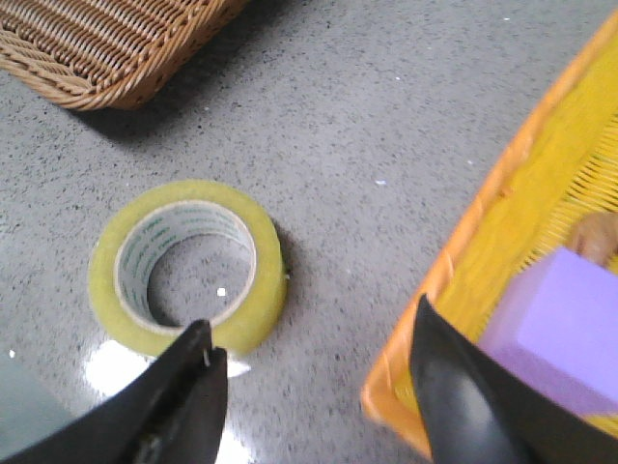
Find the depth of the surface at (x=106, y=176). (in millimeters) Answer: The surface at (x=106, y=176) sits about 353 millimeters away.
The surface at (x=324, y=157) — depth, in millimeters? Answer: 356 millimeters, roughly.
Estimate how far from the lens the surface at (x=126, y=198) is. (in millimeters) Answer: 346 millimeters, roughly.
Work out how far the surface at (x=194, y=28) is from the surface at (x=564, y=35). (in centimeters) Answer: It comes to 29.8 centimeters.
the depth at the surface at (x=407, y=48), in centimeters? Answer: Roughly 39.4 centimeters.
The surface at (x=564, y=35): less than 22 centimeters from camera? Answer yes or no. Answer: no
